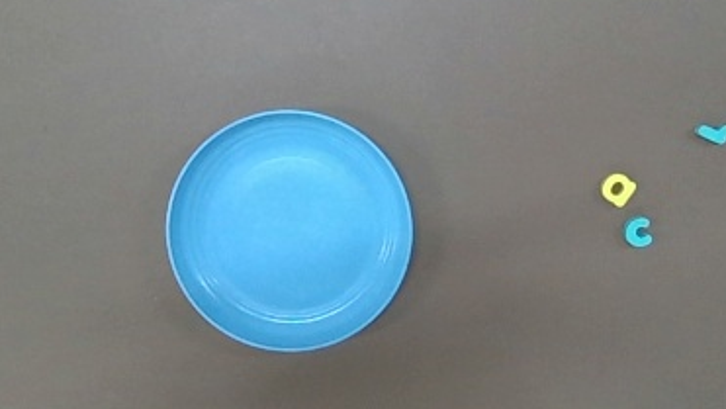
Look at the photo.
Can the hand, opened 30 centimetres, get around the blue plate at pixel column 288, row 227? Yes.
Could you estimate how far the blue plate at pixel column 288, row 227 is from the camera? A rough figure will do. About 63 centimetres.
